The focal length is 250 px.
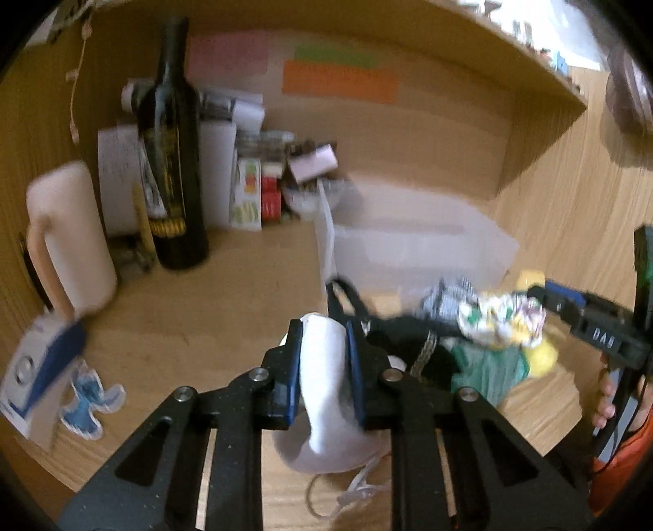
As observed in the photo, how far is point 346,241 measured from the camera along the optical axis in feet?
0.736

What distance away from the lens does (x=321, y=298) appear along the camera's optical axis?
0.254m

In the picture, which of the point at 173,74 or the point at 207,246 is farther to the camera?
the point at 207,246

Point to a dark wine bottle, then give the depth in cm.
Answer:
(174,155), 19.6 cm

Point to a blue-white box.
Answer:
(37, 376)

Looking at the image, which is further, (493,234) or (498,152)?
(498,152)

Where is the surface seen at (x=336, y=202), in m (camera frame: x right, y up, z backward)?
(0.015, 0.092, -0.366)

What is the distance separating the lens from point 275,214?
370 millimetres

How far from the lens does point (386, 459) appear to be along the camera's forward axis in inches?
4.72

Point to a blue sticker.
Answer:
[88,402]

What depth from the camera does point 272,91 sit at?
35.2 centimetres

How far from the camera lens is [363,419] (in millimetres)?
63

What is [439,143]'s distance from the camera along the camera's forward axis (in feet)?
1.449

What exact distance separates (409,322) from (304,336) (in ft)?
0.303

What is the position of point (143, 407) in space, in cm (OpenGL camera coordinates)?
(-13.3, -10.3, -12.3)

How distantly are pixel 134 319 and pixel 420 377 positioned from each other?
10.11 inches

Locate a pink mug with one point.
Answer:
(72,241)

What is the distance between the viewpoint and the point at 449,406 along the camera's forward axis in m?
0.064

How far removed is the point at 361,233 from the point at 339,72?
33.4cm

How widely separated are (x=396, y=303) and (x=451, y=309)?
2.58 inches

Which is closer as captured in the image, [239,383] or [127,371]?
[239,383]

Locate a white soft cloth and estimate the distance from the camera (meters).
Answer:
(327, 392), 0.077 meters
